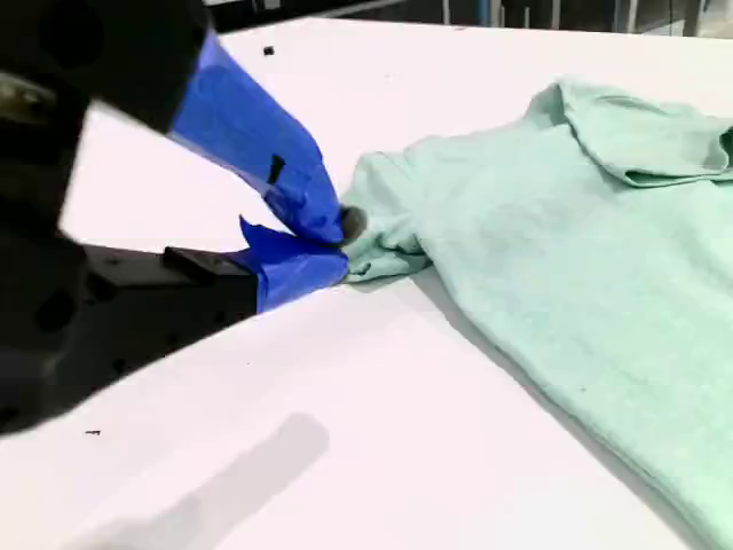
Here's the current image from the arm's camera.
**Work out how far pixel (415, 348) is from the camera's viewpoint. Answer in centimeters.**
Depth: 16.0 cm.

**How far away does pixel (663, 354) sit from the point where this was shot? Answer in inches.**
It's about 5.4 in away.

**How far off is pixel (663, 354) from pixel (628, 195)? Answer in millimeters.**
About 91 mm apart.

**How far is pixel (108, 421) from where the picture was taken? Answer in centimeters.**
I'd estimate 14.9 cm.

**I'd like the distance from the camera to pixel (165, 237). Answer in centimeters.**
Close to 25.0 cm.

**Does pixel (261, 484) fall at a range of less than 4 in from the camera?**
no

